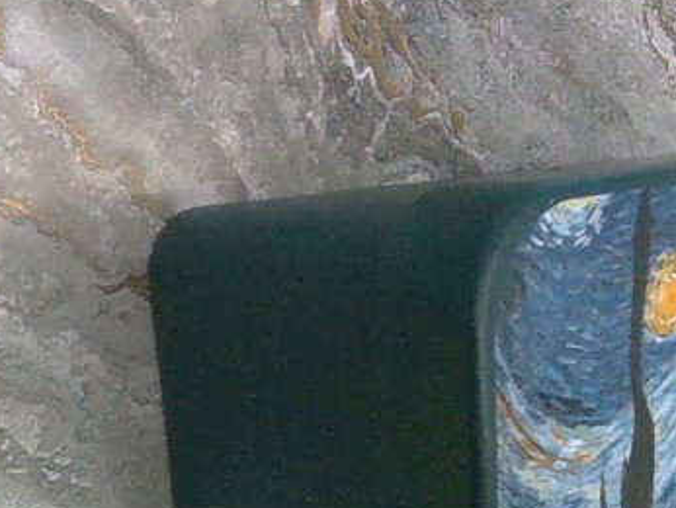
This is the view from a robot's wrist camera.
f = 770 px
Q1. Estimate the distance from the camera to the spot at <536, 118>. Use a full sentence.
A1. Judging by eye, the spot at <536, 118> is 21.7 centimeters from the camera.

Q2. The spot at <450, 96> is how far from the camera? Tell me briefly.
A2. The spot at <450, 96> is at a depth of 19.3 centimeters.

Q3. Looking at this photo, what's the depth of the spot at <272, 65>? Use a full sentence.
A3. In this image, the depth of the spot at <272, 65> is roughly 15.6 centimeters.

